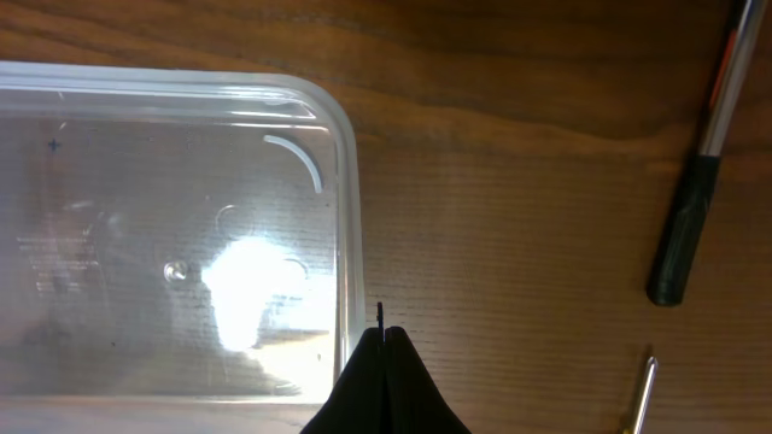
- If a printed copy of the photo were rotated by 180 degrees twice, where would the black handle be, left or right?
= right
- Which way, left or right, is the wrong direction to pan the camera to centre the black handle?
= left
